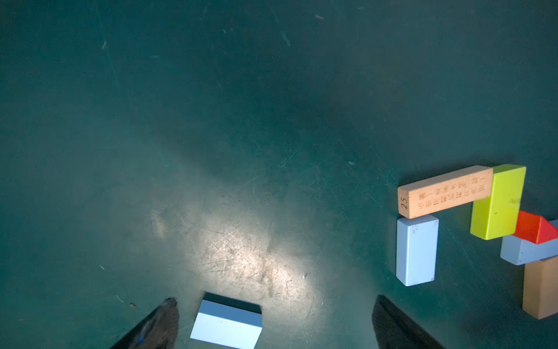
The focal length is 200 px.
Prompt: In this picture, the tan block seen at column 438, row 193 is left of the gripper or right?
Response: Right.

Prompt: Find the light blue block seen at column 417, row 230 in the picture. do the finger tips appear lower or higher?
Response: Lower.

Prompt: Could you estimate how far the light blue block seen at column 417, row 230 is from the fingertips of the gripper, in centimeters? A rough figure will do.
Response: Approximately 14 centimeters.

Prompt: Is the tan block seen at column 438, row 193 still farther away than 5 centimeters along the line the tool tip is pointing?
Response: Yes.

